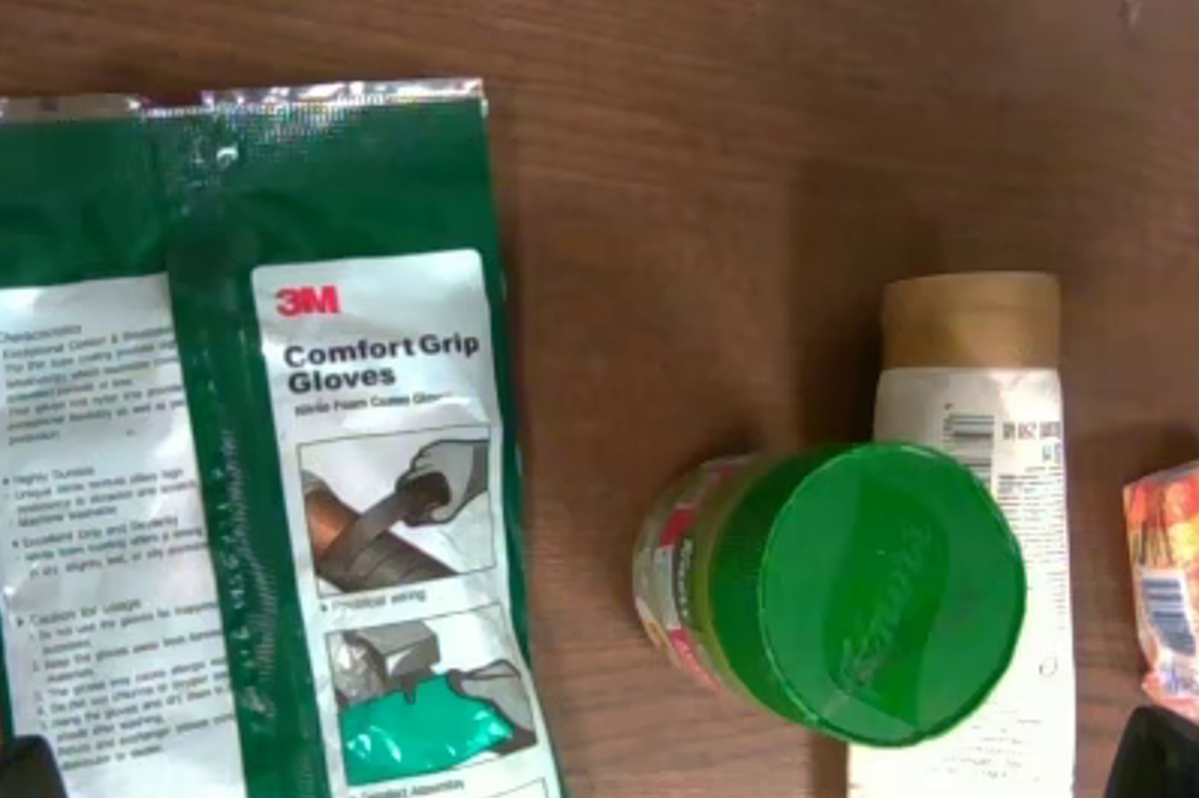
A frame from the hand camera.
Does the green-lidded jar need moving right or left to be centred horizontally in the frame?
left
Is the green-lidded jar wider than 4 inches across?
no
